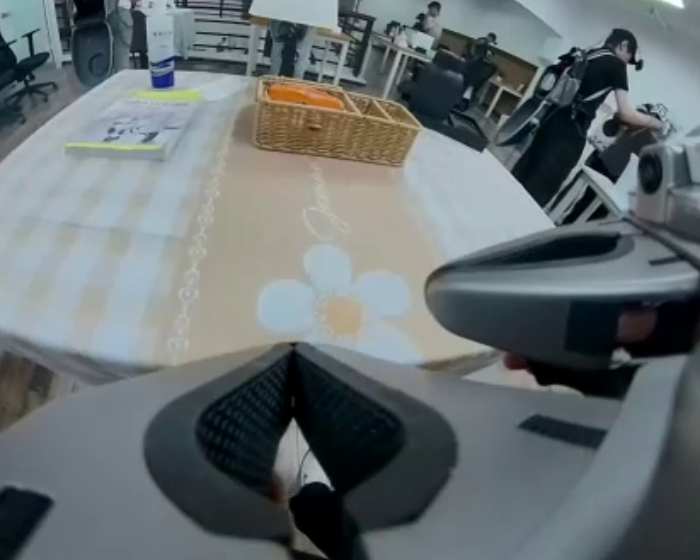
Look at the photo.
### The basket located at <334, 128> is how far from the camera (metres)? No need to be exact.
Approximately 0.38 m.

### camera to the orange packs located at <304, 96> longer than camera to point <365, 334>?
yes

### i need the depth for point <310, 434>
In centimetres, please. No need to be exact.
10 cm or so.

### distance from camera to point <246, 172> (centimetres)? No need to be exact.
Maybe 33 cm.

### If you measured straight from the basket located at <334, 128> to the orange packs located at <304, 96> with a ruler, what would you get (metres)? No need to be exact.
About 0.08 m apart.

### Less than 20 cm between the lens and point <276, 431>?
yes

